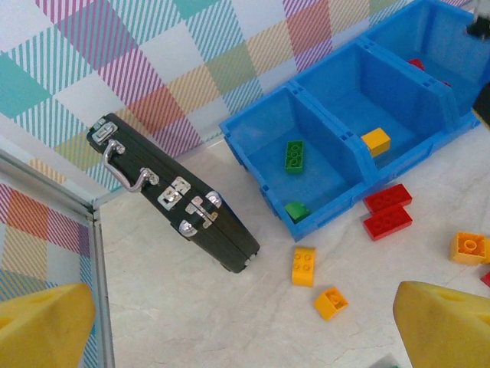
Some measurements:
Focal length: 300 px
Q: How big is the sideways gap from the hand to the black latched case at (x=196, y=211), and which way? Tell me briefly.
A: Should be 2.0 in left.
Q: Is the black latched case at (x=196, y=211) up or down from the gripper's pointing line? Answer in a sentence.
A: It's down.
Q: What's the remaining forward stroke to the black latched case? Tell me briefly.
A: Around 9.2 in to go.
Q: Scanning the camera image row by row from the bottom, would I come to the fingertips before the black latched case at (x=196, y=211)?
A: Yes.
